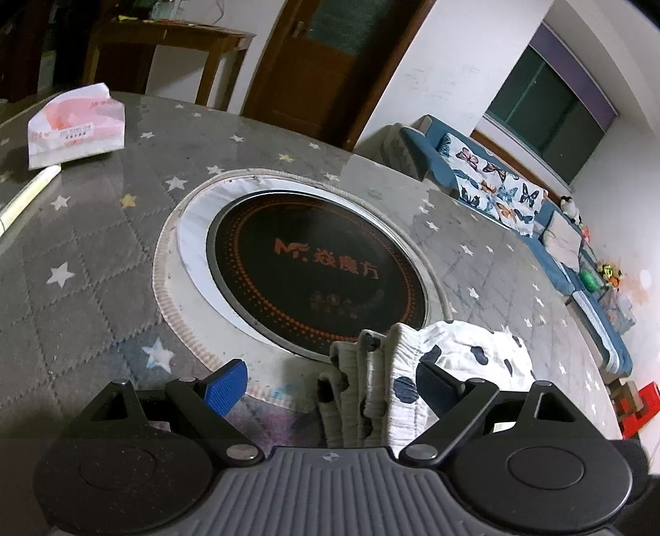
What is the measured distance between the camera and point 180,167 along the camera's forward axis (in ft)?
1.003

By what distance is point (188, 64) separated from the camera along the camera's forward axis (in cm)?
150.8

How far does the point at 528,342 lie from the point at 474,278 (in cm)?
12.6

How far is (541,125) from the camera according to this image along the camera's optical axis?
2.399m

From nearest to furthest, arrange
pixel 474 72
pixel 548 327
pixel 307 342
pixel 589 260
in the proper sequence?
pixel 307 342
pixel 548 327
pixel 474 72
pixel 589 260

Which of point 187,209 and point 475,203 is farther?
point 475,203

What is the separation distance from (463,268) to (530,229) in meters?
2.391

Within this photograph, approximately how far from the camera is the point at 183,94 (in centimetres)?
167.3

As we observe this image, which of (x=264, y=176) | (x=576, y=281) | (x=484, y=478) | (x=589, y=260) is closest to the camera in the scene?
(x=484, y=478)

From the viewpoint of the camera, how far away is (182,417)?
0.245 feet

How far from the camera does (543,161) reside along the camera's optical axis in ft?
8.261

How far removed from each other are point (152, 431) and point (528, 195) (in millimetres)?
2748

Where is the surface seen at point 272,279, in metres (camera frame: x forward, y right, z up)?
(0.259, -0.051, 0.010)

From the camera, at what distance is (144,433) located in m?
0.060

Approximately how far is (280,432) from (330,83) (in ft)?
7.840

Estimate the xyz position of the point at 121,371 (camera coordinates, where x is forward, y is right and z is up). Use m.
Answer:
(0.148, -0.126, -0.048)

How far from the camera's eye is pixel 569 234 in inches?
89.96

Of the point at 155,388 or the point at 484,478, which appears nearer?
the point at 484,478

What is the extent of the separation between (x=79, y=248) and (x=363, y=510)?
0.260 metres

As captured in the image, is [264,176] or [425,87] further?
[425,87]

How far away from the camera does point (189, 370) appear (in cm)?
17.0

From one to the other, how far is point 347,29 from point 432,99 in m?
0.817

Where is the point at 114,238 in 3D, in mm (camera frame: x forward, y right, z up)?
(205, -181, 44)
